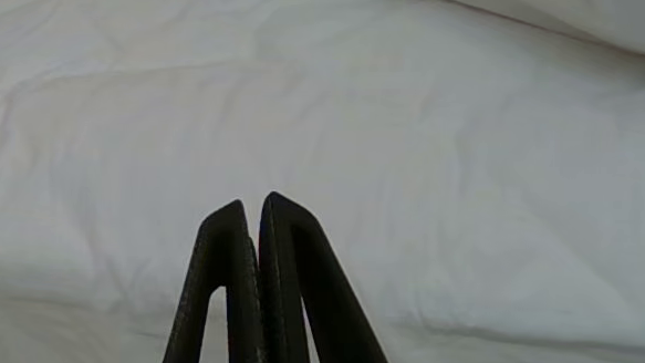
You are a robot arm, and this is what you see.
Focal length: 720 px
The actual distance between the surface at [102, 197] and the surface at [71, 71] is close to 137 mm.
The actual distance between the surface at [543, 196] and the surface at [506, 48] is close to 152 mm.
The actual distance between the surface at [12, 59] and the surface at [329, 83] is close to 234 mm.
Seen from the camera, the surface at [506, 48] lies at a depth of 552 mm.
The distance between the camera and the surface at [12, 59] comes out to 519 mm.
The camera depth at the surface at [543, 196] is 438 mm.
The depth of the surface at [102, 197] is 421 mm.
